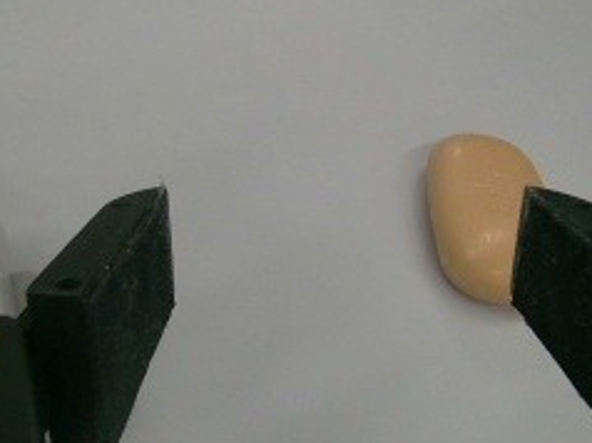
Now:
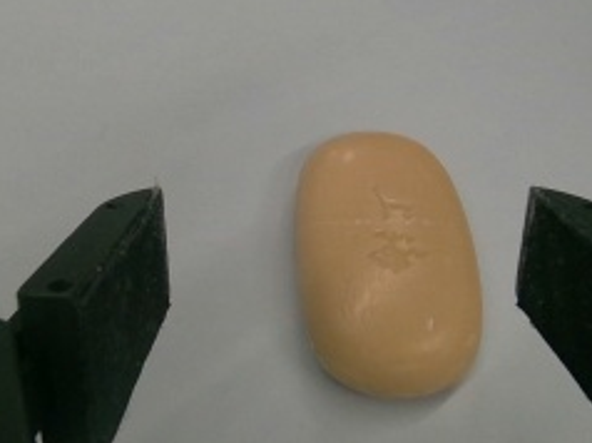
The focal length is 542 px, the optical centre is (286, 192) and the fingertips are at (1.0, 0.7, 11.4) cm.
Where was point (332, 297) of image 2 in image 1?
[455, 242]
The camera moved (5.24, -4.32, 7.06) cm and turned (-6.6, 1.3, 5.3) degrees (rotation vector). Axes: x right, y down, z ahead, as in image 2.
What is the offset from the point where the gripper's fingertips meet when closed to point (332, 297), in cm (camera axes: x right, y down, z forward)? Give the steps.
In image 1: (455, 242)
Lens distortion: small
Corrected for the turn = (455, 242) rotated by (6.6, -1.3, -5.3) degrees = (442, 164)
Shift in y = 164 - 297 = -133 px
Pixels from centre = 164 - 192 = -28 px
Depth = (focal length * move down - pixels from centre * move ahead) / shift = (542 * (-4.32) - (-28) * 7.06) / (-133) = (-2341.44 - (-197.68)) / (-133) = -2143.76 / (-133) = 16.1 cm
Right of the camera = (x - centre x) * depth / focal length = (332 - 286) * 16.1 / 542 = 1.4 cm
Down from the camera = (y - centre y) * depth / focal length = (297 - 192) * 16.1 / 542 = 3.1 cm
Offset = (right, down, depth) - fingertips = (1.4, 3.1, 16.1) - (1.0, 0.7, 11.4) = (0.4, 2.4, 4.7) cm
If I closed now, would that point be between the fingertips? no
